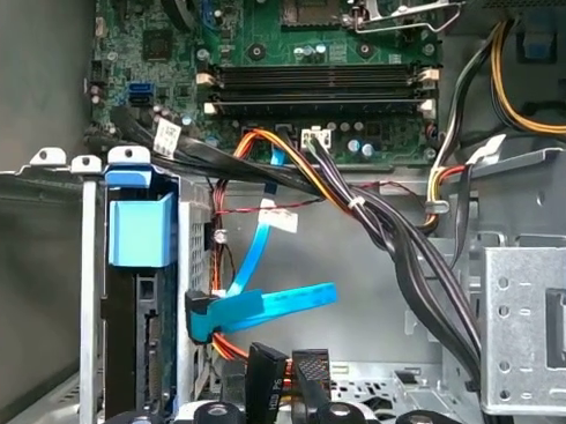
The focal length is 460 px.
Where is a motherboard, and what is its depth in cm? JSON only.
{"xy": [293, 28], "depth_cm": 31.9}
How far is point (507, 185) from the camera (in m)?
0.21
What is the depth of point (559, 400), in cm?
16.3
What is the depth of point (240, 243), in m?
0.33
